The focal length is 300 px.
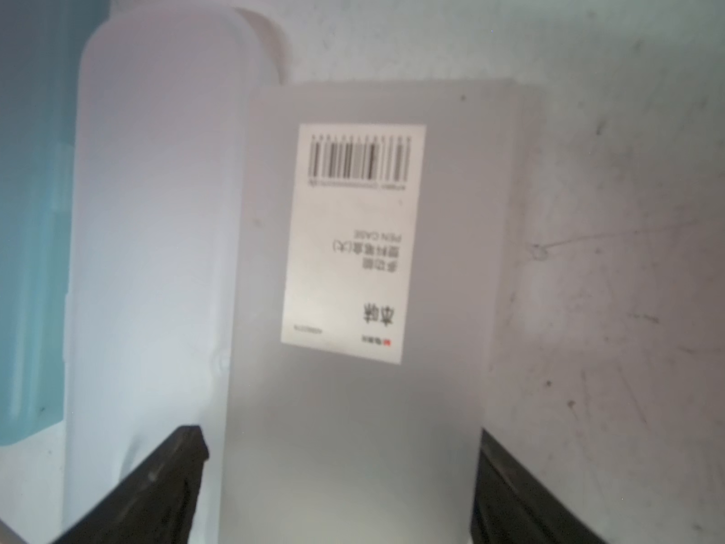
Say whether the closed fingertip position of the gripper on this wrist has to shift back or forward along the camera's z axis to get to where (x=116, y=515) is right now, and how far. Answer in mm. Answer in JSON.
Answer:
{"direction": "back", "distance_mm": 33}

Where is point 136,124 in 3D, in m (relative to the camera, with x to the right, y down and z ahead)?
(-0.093, -0.056, 0.117)

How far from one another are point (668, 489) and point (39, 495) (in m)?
0.249

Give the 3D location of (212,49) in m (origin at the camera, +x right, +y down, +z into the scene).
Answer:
(-0.057, -0.079, 0.111)

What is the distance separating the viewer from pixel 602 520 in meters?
0.098

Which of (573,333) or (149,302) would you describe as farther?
(149,302)

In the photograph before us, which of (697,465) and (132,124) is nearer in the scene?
(697,465)

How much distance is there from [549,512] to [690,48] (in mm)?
119

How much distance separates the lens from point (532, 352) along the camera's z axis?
0.100 m

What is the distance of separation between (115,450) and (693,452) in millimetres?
205

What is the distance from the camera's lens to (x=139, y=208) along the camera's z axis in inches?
4.64

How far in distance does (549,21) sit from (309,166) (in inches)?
3.27

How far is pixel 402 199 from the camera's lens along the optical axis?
3.31 inches

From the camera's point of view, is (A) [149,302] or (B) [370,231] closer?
(B) [370,231]

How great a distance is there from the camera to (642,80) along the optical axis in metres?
0.093

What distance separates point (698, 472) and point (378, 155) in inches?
4.88

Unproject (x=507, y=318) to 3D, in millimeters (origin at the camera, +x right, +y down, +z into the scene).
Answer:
(46, 14, 101)

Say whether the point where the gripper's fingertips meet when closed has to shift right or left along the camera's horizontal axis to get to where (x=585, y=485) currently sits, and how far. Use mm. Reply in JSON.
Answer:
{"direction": "right", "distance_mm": 75}

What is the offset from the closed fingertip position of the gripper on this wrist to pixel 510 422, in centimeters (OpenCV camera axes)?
(5.4, -0.6, 0.7)

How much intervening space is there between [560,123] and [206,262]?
0.416 feet

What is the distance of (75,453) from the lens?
0.128 metres

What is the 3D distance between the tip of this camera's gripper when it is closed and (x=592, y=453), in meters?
0.077

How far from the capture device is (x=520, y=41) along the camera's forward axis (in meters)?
0.097

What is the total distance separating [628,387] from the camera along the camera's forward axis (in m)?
0.096

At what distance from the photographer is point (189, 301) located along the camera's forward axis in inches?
4.56
